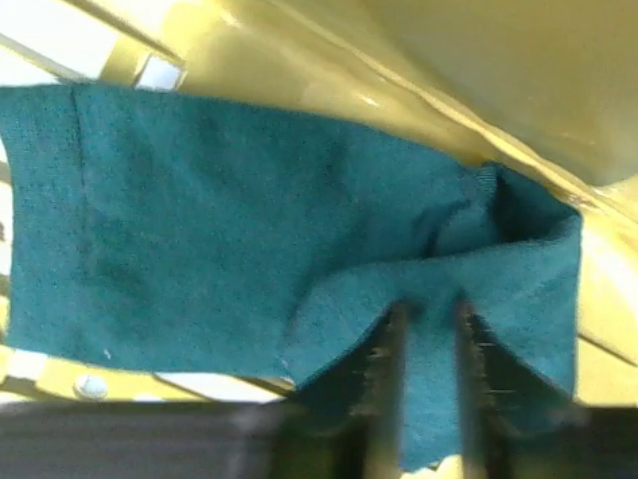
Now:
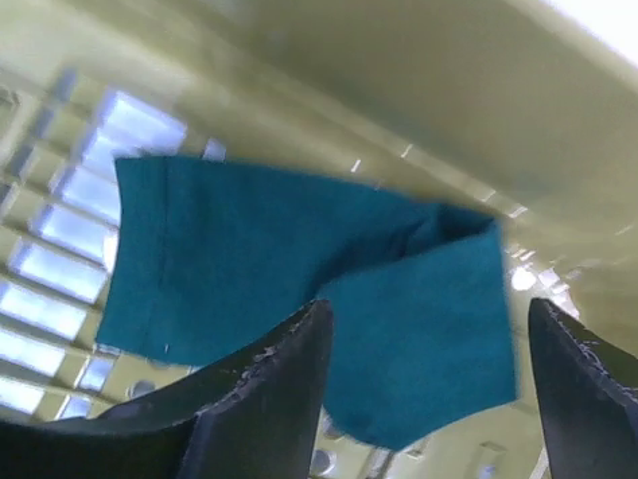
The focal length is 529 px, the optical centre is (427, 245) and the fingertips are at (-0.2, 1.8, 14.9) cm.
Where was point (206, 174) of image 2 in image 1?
[142, 113]
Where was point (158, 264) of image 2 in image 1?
[77, 248]
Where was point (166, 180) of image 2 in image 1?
[77, 125]
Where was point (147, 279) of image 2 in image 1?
[64, 267]
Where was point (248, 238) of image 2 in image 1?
[213, 213]
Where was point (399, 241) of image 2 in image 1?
[430, 225]
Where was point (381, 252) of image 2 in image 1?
[404, 237]
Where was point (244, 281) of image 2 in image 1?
[209, 271]
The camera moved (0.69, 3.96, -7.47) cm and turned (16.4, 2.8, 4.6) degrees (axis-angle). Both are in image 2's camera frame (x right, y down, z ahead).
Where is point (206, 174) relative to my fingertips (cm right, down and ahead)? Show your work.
In image 1: (142, 113)
Lens distortion: small
Corrected for the turn = (142, 113) rotated by (-16.4, -2.8, -4.6) degrees = (111, 290)
Shift in y = 290 − 174 = 116 px
Pixels from centre = 290 − 245 = 45 px
Depth = (focal length × move down − pixels from centre × move ahead) / shift = (529 × 3.96 − 45 × (-7.47)) / 116 = (2094.84 − (-336.15)) / 116 = 2430.99 / 116 = 21.0 cm
Right of the camera = (x − centre x) × depth / focal length = (206 − 427) × 21.0 / 529 = -8.8 cm
Down from the camera = (y − centre y) × depth / focal length = (174 − 245) × 21.0 / 529 = -2.8 cm
From the fingertips = (right, down, depth) − fingertips = (-8.8, -2.8, 21.0) − (-0.2, 1.8, 14.9) = (-8.6, -4.6, 6.1) cm
Between the fingers? no
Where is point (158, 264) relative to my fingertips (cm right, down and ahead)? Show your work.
In image 1: (77, 248)
Lens distortion: small
Corrected for the turn = (77, 248) rotated by (-16.4, -2.8, -4.6) degrees = (26, 439)
Shift in y = 439 − 264 = 175 px
Pixels from centre = 439 − 245 = 194 px
Depth = (focal length × move down − pixels from centre × move ahead) / shift = (529 × 3.96 − 194 × (-7.47)) / 175 = (2094.84 − (-1449.18)) / 175 = 3544.02 / 175 = 20.3 cm
Right of the camera = (x − centre x) × depth / focal length = (158 − 427) × 20.3 / 529 = -10.3 cm
Down from the camera = (y − centre y) × depth / focal length = (264 − 245) × 20.3 / 529 = 0.7 cm
From the fingertips = (right, down, depth) − fingertips = (-10.3, 0.7, 20.3) − (-0.2, 1.8, 14.9) = (-10.1, -1.1, 5.4) cm
Between the fingers? no
